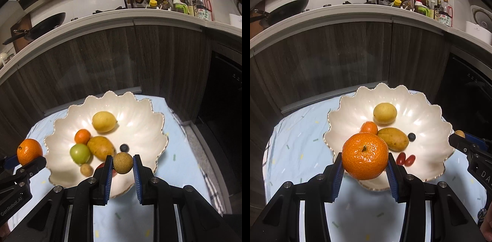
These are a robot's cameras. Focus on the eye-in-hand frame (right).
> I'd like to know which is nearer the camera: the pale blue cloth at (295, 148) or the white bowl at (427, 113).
the pale blue cloth
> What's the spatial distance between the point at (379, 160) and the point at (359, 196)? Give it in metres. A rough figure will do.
0.15 metres
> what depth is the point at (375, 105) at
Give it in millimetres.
329 millimetres
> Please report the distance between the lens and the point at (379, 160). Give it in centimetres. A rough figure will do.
9 centimetres
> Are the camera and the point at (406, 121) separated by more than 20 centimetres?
yep
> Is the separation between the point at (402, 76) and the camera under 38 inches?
yep
